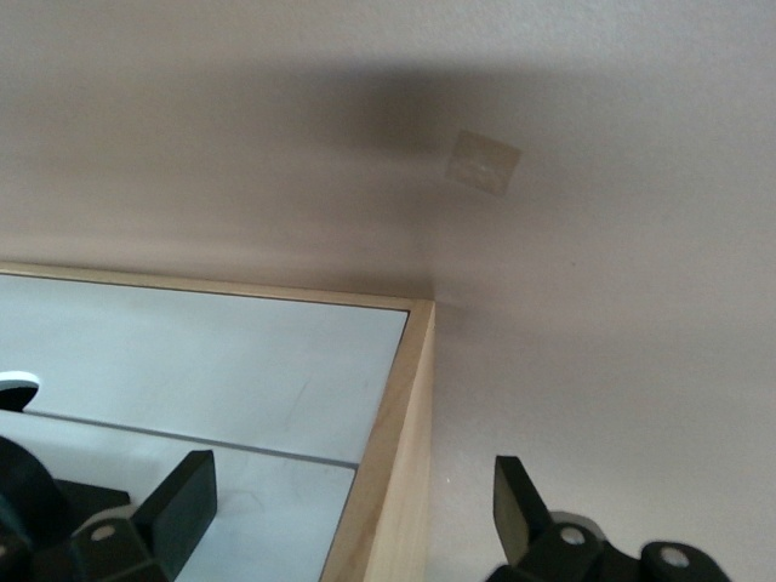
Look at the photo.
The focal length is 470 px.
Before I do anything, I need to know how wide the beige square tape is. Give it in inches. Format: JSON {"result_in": 1.1}
